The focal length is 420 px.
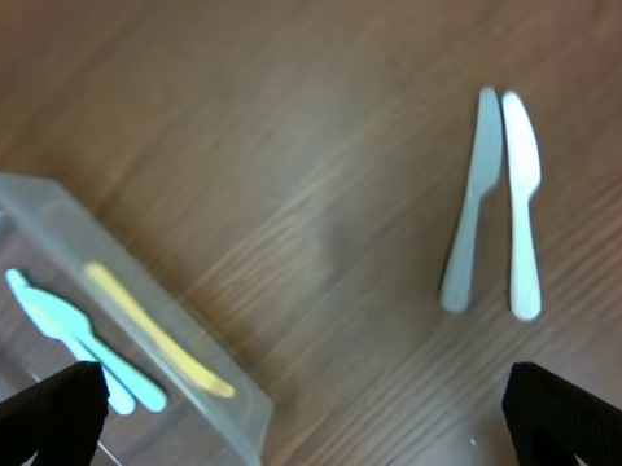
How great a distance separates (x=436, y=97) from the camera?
0.337 m

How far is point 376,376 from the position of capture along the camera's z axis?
36.0 centimetres

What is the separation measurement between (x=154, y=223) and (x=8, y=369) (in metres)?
0.217

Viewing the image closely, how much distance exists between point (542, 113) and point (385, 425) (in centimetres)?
28.4

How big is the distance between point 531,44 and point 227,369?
1.197 ft

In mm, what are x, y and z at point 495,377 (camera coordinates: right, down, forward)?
(151, 118, 347)

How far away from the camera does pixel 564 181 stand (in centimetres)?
33.0

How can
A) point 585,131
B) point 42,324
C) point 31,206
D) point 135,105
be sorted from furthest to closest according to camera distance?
point 42,324
point 135,105
point 585,131
point 31,206

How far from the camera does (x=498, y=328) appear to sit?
34.4cm

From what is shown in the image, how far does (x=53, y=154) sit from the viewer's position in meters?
0.382

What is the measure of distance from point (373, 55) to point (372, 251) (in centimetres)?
16.0

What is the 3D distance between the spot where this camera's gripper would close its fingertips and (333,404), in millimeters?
296

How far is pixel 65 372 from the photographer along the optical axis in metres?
0.082

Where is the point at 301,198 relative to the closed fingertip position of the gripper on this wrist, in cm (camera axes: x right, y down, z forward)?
(-0.5, -6.4, 26.2)

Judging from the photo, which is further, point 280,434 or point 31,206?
point 280,434

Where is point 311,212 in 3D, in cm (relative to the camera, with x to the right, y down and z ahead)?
(0.0, -1.7, 35.7)

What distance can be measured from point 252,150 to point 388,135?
0.115 m

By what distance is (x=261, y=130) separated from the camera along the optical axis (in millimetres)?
357

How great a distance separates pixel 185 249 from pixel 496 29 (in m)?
0.312

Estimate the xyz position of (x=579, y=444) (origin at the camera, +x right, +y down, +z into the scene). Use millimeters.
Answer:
(45, 36, 72)

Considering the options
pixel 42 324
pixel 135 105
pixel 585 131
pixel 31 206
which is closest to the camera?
pixel 31 206

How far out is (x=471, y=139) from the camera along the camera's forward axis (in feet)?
1.104

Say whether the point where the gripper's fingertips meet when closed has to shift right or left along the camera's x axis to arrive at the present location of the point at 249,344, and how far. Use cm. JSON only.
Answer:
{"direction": "left", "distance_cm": 5.2}

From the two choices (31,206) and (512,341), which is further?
(512,341)

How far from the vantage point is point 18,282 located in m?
0.391

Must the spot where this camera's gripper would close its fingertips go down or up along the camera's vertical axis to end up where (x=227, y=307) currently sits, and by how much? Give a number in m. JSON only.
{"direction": "down", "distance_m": 0.032}
